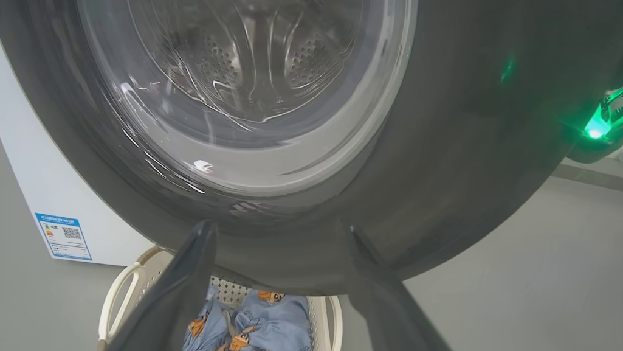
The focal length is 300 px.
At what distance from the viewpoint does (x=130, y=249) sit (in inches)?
18.60

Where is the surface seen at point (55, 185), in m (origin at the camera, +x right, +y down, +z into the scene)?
(-0.354, 0.014, 0.379)

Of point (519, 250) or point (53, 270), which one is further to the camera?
point (519, 250)

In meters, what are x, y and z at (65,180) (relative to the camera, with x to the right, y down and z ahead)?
(-0.335, 0.008, 0.377)

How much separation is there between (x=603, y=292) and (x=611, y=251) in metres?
0.252

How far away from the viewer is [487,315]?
0.658m

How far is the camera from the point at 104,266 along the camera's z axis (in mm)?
508

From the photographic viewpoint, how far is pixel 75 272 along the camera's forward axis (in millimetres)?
484

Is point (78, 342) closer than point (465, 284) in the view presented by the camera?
Yes

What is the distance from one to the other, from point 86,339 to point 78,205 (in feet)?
0.667

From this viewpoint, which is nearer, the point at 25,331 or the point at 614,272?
the point at 25,331

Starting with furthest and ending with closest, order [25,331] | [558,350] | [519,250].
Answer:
[519,250]
[558,350]
[25,331]

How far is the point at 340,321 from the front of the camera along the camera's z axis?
39.3 cm

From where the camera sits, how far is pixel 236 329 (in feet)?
1.491

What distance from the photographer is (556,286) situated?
785mm

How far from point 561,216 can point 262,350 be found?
1128 millimetres

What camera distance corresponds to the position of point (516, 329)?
65.0cm

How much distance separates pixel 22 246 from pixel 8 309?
125mm

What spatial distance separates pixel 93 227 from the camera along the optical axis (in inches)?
17.09

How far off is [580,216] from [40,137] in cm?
149.9

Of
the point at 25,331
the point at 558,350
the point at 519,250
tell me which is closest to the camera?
the point at 25,331

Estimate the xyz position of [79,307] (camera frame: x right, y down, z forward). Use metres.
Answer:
(-0.373, 0.214, 0.446)

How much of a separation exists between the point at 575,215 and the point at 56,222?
148.0 cm
